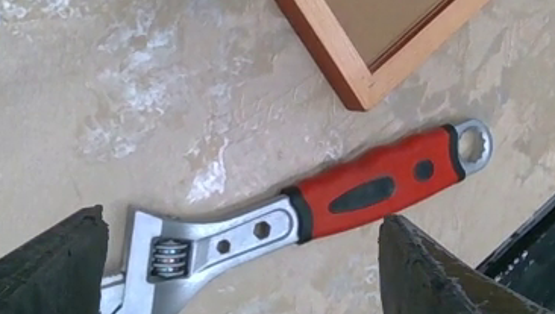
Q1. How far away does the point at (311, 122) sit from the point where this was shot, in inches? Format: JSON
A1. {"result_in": 13.3}

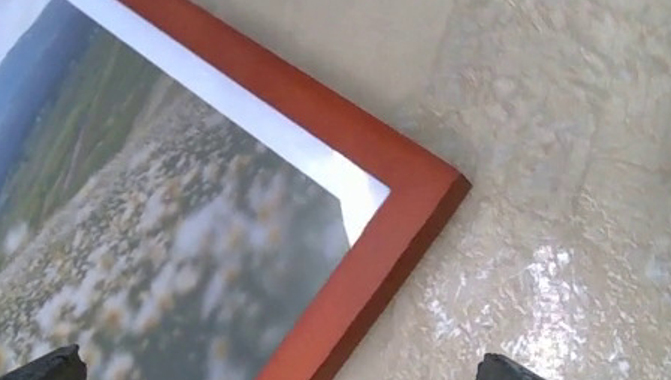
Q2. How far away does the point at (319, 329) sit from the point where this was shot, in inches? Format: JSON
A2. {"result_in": 10.3}

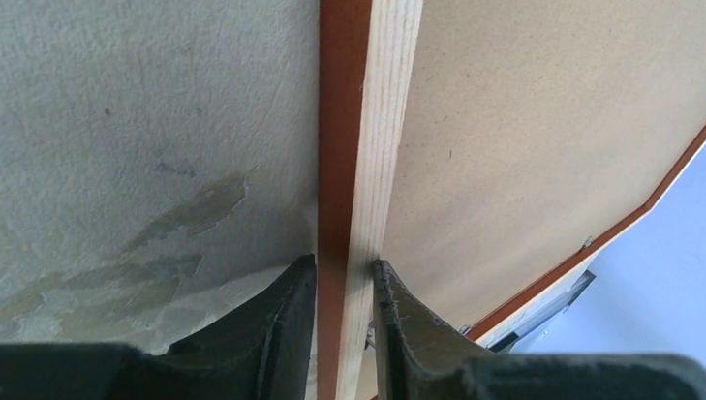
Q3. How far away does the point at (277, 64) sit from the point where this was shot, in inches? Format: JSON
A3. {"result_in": 3.8}

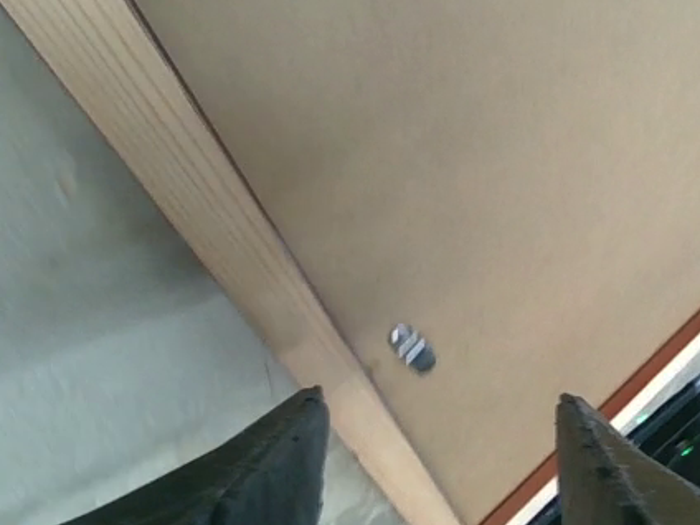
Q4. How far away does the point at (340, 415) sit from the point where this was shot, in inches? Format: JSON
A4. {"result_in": 7.5}

